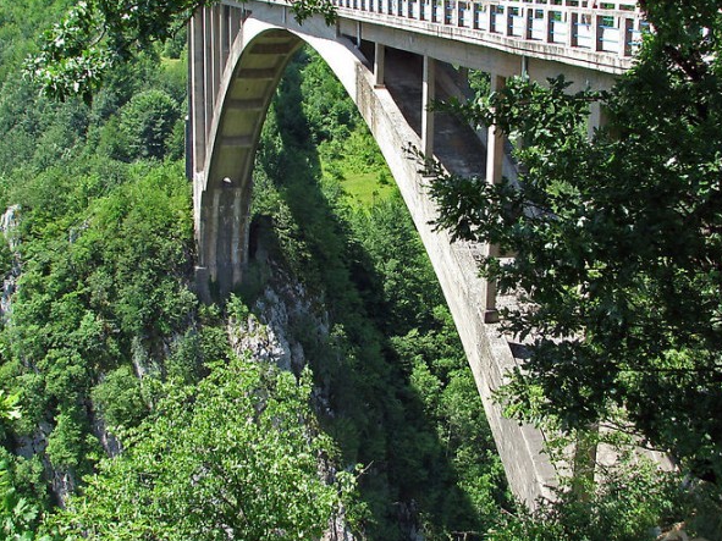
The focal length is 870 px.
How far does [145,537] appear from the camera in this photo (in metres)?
12.4

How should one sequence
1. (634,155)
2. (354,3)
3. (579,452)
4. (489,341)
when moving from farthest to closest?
(354,3), (489,341), (579,452), (634,155)

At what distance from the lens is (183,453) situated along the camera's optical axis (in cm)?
1224

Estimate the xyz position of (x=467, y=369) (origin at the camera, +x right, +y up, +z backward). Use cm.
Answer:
(485, -451, -3989)

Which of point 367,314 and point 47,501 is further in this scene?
point 367,314

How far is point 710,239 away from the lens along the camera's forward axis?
625 cm

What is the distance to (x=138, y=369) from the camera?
33179mm

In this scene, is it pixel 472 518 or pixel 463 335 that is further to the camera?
pixel 472 518

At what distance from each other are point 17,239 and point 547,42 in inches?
1280

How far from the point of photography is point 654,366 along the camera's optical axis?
21.1 feet

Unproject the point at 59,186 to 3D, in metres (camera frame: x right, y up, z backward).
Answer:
(-13.81, 3.86, -40.11)

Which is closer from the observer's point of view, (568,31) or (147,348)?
(568,31)

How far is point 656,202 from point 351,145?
168 ft

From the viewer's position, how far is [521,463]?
11.1 m

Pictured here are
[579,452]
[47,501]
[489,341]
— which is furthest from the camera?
[47,501]

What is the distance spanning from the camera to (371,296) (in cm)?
4336

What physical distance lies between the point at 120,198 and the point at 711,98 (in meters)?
33.3

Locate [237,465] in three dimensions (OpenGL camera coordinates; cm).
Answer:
(-169, -268, -1204)

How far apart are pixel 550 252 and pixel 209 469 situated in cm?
774

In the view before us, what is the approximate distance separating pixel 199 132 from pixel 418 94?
1889 centimetres

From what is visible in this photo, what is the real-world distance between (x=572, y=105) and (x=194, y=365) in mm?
27315

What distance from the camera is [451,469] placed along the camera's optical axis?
36064 mm

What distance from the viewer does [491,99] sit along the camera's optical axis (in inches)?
264
